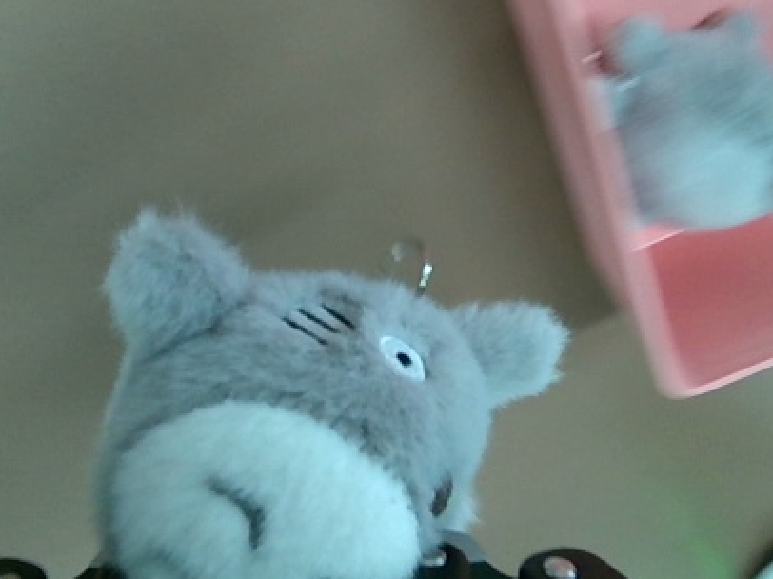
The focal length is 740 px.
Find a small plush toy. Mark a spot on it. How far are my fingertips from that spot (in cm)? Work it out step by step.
Where the fingertips would meet: at (296, 496), depth ≈ 16.4 cm
Small plush toy: at (718, 157), depth ≈ 30.3 cm
Forward = object depth − fingertip depth = 30.3 − 16.4 = 13.9 cm
Right of the fingertips ≈ 16.6 cm
Down from the fingertips ≈ -8.9 cm
Straight-line distance = √(forward² + right² + down²) = √(13.9² + 16.6² + (-8.9)²) = 23.4 cm
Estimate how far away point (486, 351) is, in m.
0.145
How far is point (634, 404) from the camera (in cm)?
45.5
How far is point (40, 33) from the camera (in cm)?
31.8
